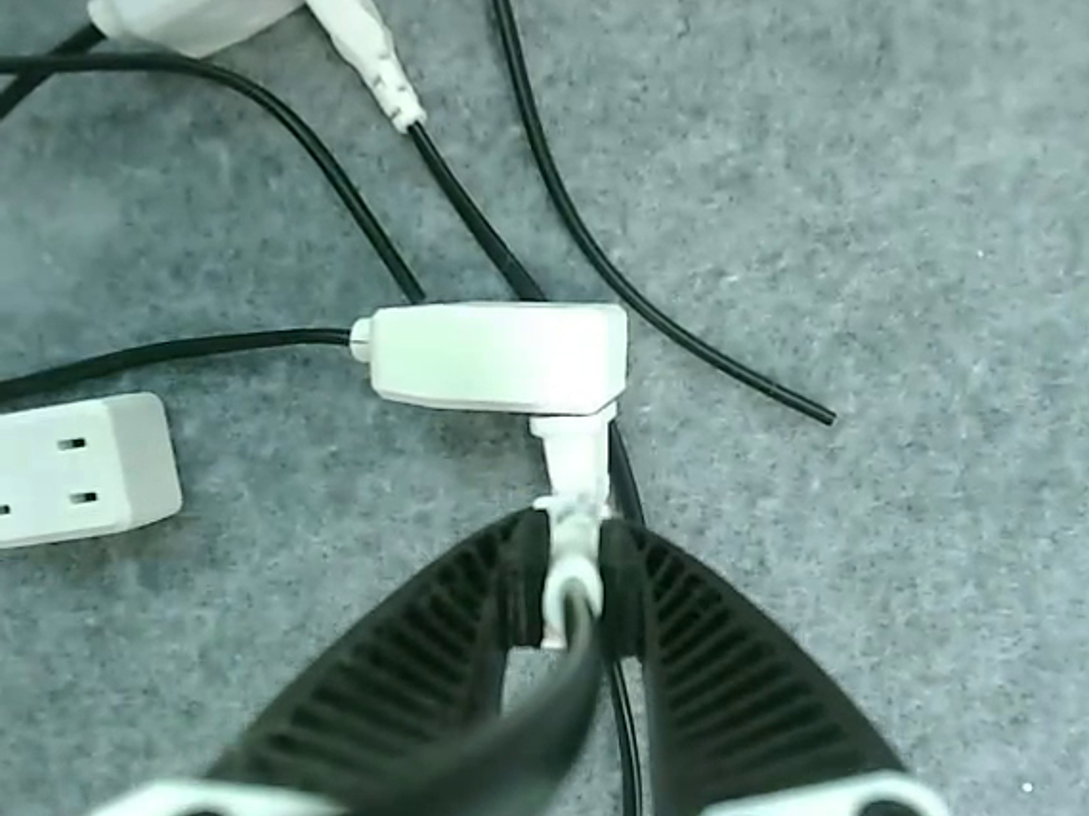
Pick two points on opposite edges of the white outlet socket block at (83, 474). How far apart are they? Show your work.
True span ≈ 2.8 cm
Opposite edges: (72, 404), (94, 536)
Span in pixels = √((94 - 72)² + (536 - 404)²) = 134 px
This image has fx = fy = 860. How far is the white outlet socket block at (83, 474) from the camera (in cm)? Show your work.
Depth = focal length · true span / span in pixels = 860 · 2.8 / 134 = 18.0 cm
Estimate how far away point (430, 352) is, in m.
0.169
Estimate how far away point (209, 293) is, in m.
0.200
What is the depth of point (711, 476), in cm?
19.5
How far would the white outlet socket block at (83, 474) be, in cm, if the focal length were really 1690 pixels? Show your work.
Depth = focal length · true span / span in pixels = 1690 · 2.8 / 134 = 35.3 cm
